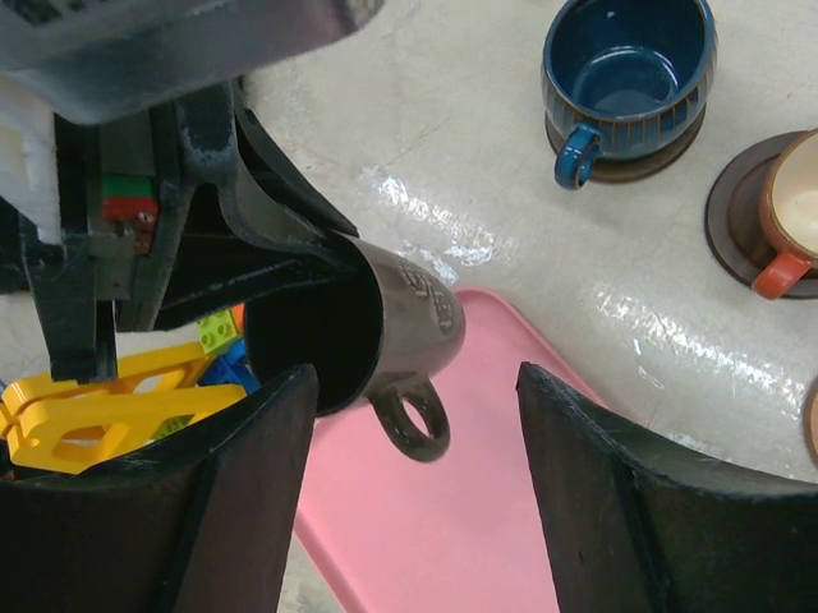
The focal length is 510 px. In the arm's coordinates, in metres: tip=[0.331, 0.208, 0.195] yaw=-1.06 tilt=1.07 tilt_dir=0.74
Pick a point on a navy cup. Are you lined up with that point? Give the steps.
Navy cup: pixel (629, 64)
Where the gripper would land if it went straight down: (526, 382)
Offset right in the image ~ 0.070 m
Offset up in the image ~ 0.186 m
Image right, in the arm's axes = (cos(yaw), sin(yaw)) = (cos(-1.06), sin(-1.06)) = (0.489, -0.872)
Image up, in the arm's axes = (-sin(yaw), cos(yaw)) = (0.872, 0.489)
Move = offset right * image right + offset up * image up = 0.070 * (0.489, -0.872) + 0.186 * (0.872, 0.489) = (0.196, 0.030) m
New position = tip + move = (0.331, 0.208) + (0.196, 0.030) = (0.527, 0.238) m
Length of the move = sqrt(0.196**2 + 0.030**2) = 0.198 m
Lined up (within 0.02 m)? 0.198 >= 0.02, so no
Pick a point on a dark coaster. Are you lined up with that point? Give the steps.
Dark coaster: pixel (606, 171)
Where the gripper would land if it went straight down: (526, 382)
Offset right in the image ~ 0.054 m
Offset up in the image ~ 0.125 m
Image right, in the arm's axes = (cos(yaw), sin(yaw)) = (cos(-1.06), sin(-1.06)) = (0.489, -0.872)
Image up, in the arm's axes = (-sin(yaw), cos(yaw)) = (0.872, 0.489)
Move = offset right * image right + offset up * image up = 0.054 * (0.489, -0.872) + 0.125 * (0.872, 0.489) = (0.135, 0.014) m
New position = tip + move = (0.331, 0.208) + (0.135, 0.014) = (0.466, 0.222) m
Length of the move = sqrt(0.135**2 + 0.014**2) = 0.136 m
Lined up (within 0.02 m)? 0.136 >= 0.02, so no
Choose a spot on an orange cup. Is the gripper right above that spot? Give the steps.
Orange cup: pixel (787, 203)
Where the gripper would land if it went straight down: (526, 382)
Offset right in the image ~ 0.129 m
Offset up in the image ~ 0.078 m
Image right, in the arm's axes = (cos(yaw), sin(yaw)) = (cos(-1.06), sin(-1.06)) = (0.489, -0.872)
Image up, in the arm's axes = (-sin(yaw), cos(yaw)) = (0.872, 0.489)
Move = offset right * image right + offset up * image up = 0.129 * (0.489, -0.872) + 0.078 * (0.872, 0.489) = (0.131, -0.074) m
New position = tip + move = (0.331, 0.208) + (0.131, -0.074) = (0.462, 0.134) m
Length of the move = sqrt(0.131**2 + (-0.074)**2) = 0.150 m
Lined up (within 0.02 m)? 0.150 >= 0.02, so no
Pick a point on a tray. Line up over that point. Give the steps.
Tray: pixel (404, 537)
Where the gripper would land if it went straight down: (526, 382)
Offset right in the image ~ -0.083 m
Offset up in the image ~ -0.101 m
Image right, in the arm's axes = (cos(yaw), sin(yaw)) = (cos(-1.06), sin(-1.06)) = (0.489, -0.872)
Image up, in the arm's axes = (-sin(yaw), cos(yaw)) = (0.872, 0.489)
Move = offset right * image right + offset up * image up = -0.083 * (0.489, -0.872) + (-0.101) * (0.872, 0.489) = (-0.129, 0.023) m
New position = tip + move = (0.331, 0.208) + (-0.129, 0.023) = (0.202, 0.231) m
Length of the move = sqrt((-0.129)**2 + 0.023**2) = 0.131 m
Lined up before the move (within 0.02 m)? 0.131 >= 0.02, so no
